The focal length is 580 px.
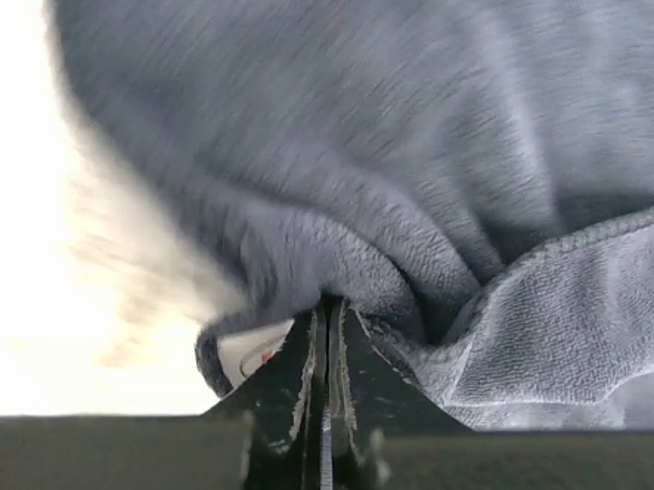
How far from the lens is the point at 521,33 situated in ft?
0.480

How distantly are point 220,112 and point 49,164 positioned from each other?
3.8 cm

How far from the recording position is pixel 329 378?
0.323 ft

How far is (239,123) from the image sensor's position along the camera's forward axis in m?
0.132

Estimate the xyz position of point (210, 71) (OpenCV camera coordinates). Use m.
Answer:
(-0.026, -0.038, 0.127)

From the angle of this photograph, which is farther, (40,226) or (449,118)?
(449,118)

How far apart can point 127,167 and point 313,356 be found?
0.198 ft

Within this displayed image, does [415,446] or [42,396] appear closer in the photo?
[415,446]

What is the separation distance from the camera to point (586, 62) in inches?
6.19

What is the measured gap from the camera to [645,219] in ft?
0.584

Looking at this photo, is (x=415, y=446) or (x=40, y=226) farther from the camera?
(x=40, y=226)

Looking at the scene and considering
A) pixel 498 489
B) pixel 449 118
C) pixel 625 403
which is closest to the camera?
pixel 498 489

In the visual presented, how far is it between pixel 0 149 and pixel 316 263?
7.2 centimetres

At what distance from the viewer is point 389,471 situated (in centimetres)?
3.2

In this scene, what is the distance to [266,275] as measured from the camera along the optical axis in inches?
5.62

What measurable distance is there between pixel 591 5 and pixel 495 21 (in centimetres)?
3.2

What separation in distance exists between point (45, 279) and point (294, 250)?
5.6 centimetres

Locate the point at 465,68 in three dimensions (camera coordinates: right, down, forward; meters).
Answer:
(0.034, -0.044, 0.143)

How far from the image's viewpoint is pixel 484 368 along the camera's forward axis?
0.167m

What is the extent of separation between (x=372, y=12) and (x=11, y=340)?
0.111 meters

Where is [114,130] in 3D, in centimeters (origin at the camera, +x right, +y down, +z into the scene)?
(-4.6, -2.5, 12.4)

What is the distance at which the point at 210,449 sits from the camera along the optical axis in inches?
1.30

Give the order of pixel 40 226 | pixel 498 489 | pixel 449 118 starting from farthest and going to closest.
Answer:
pixel 449 118 → pixel 40 226 → pixel 498 489
